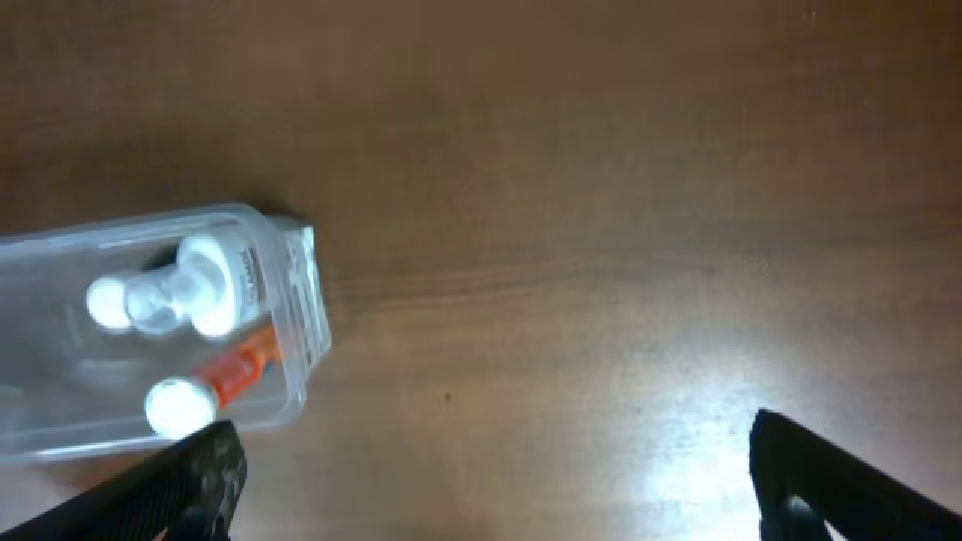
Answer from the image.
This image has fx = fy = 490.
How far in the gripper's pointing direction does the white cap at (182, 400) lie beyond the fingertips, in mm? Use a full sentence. Only counting the approach direction, the white cap at (182, 400) is forward of the fingertip plane by 126 millimetres.
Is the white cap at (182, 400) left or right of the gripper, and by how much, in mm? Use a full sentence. To line the gripper up with the white cap at (182, 400), it needs to move 153 millimetres left.
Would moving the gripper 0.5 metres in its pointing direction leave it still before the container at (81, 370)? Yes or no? no
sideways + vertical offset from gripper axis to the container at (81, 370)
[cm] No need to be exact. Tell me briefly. Shift 32 centimetres left and 17 centimetres down.
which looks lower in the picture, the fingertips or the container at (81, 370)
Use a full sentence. In the picture, the fingertips appear lower than the container at (81, 370).
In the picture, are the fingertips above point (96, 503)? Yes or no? Yes.
